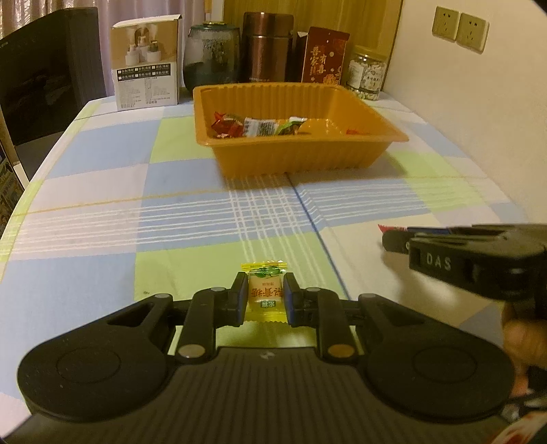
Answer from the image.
| more distant: the white carton at (x=147, y=65) or the orange plastic tray at (x=307, y=155) | the white carton |
| real distance the brown metal canister at (x=266, y=47) to the red box at (x=324, y=56) | 14.1 cm |
| farthest of pixel (x=337, y=341) and the yellow wrapped candy at (x=265, y=294) | the yellow wrapped candy at (x=265, y=294) |
| the brown metal canister at (x=266, y=47) observed depth | 44.8 cm |
| depth margin pixel (x=387, y=132) over pixel (x=274, y=300) | 18.1 cm |
| viewer distance to the red box at (x=324, y=56) | 49.2 cm |
| depth to pixel (x=397, y=53) | 58.0 cm |
